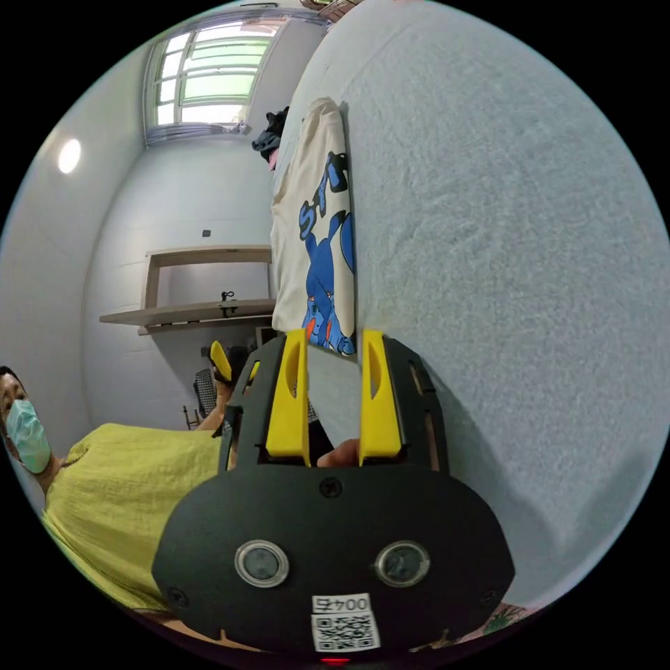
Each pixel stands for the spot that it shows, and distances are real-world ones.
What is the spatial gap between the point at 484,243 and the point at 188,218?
2.698 meters

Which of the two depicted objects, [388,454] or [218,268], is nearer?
[388,454]

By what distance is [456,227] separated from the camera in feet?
0.271

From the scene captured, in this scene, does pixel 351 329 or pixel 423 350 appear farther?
pixel 351 329

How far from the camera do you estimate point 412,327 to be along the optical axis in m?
0.123

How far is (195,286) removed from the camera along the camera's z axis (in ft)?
5.929

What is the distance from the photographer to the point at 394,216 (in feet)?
0.399

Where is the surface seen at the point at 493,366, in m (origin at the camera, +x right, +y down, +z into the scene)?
(0.075, 0.012, 0.076)

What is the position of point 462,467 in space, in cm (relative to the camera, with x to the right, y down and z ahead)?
(7.6, 7.7, 8.9)

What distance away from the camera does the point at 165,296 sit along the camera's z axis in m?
1.615

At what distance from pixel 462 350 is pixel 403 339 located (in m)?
0.043

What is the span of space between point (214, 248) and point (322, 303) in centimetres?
205.0

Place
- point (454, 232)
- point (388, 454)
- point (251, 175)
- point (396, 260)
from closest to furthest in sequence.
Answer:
point (388, 454) → point (454, 232) → point (396, 260) → point (251, 175)

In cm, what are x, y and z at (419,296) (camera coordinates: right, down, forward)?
(5.2, -2.8, 11.5)

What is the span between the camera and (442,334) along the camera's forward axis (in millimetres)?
102

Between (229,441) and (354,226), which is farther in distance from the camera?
(354,226)

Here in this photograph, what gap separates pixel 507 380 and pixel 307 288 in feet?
0.796

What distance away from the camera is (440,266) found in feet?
0.319

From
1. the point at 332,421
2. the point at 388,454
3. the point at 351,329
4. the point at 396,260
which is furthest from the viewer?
the point at 332,421

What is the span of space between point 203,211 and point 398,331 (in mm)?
2681

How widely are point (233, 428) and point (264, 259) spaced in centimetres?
231.6

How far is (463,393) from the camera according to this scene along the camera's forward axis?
0.300ft

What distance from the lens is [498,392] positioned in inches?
2.88
